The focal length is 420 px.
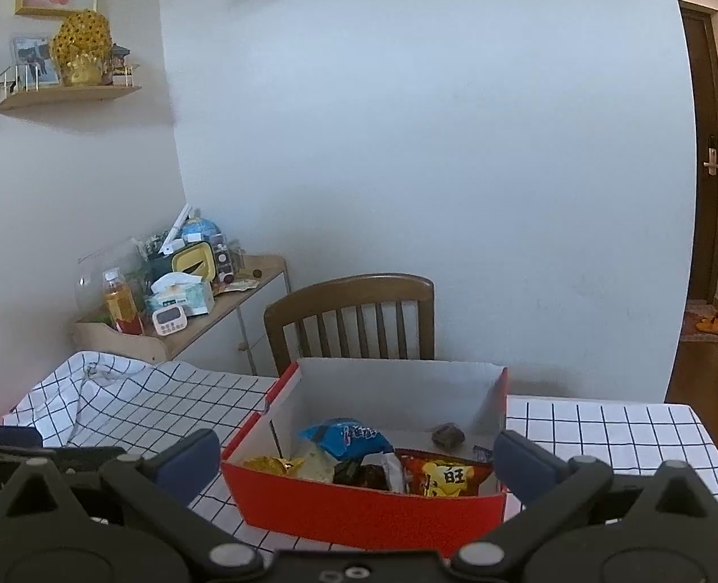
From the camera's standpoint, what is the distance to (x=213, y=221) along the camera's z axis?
4.532 feet

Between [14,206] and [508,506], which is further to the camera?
[14,206]

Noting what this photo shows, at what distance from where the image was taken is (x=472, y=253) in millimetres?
1184

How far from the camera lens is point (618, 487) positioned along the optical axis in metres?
0.07

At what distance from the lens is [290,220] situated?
1307mm

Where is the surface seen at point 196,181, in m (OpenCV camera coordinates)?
(-0.550, -0.384, 1.341)

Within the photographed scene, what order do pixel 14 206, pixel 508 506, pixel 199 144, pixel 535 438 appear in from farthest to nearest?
pixel 199 144 → pixel 14 206 → pixel 535 438 → pixel 508 506

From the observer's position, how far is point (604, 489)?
0.230 feet

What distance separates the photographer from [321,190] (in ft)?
4.08

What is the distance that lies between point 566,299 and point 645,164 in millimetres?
471

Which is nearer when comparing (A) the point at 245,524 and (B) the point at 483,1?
(A) the point at 245,524

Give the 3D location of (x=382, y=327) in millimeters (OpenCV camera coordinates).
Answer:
(63, 100, 1167)

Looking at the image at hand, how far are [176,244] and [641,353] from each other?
146.7 cm

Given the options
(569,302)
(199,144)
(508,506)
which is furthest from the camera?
(199,144)

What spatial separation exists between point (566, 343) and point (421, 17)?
1.04 m

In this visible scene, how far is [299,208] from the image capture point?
1.28 meters

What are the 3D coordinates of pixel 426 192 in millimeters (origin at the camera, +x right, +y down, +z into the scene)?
(189, -282, 1159)

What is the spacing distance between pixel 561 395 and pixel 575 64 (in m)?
1.02

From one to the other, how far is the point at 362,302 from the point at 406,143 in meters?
0.46

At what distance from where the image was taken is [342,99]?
3.677 ft

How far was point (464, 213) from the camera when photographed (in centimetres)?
114.9

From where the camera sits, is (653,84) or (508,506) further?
(653,84)

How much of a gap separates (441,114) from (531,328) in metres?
0.68
